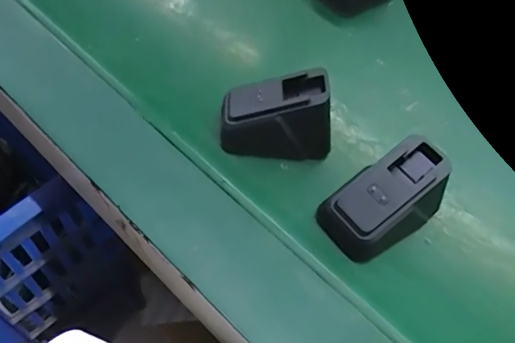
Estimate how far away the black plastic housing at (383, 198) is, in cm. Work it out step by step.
Endpoints: (332, 241), (447, 157)
Actual span ≈ 7.7 cm
Apparent span = √((447 − 332)² + (241 − 157)²) = 142 px
Focal length ≈ 440 px
Distance = focal length × actual span / apparent span = 440 × 7.7 / 142 = 23.9 cm
